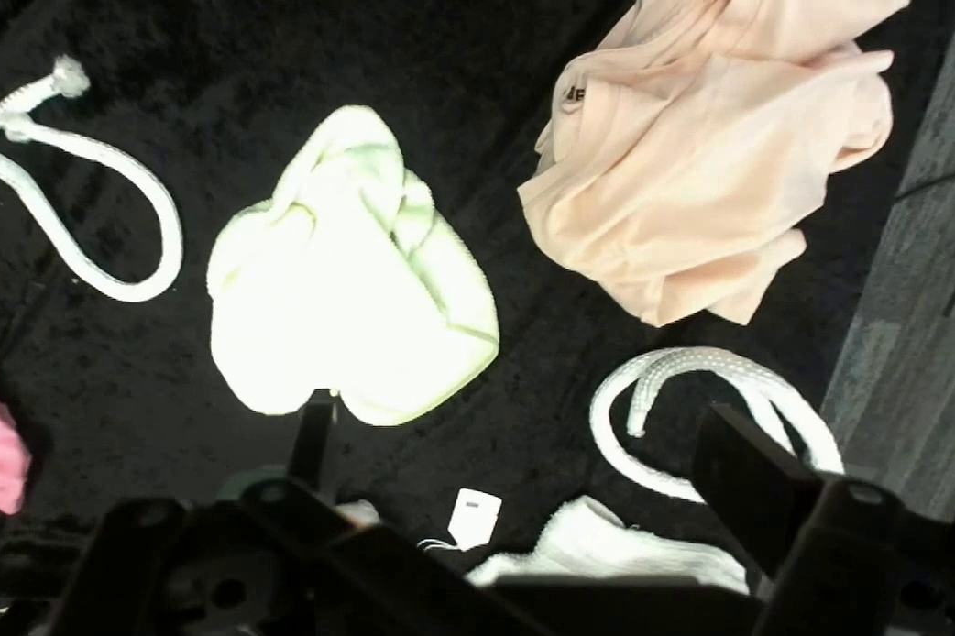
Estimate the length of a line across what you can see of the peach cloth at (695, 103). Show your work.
Real size ~ 15.4 cm
Opposite edges: (606, 35), (823, 200)
Size in pixels = sqrt((823 - 606)**2 + (200 - 35)**2) = 273 px
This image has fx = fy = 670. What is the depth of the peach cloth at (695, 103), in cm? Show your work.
Depth = focal length * real size / size in pixels = 670 * 15.4 / 273 = 37.8 cm
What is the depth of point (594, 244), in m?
0.376
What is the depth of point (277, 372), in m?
0.476
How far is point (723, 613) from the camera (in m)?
0.090
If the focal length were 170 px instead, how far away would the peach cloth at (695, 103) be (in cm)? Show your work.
Depth = focal length * real size / size in pixels = 170 * 15.4 / 273 = 9.6 cm
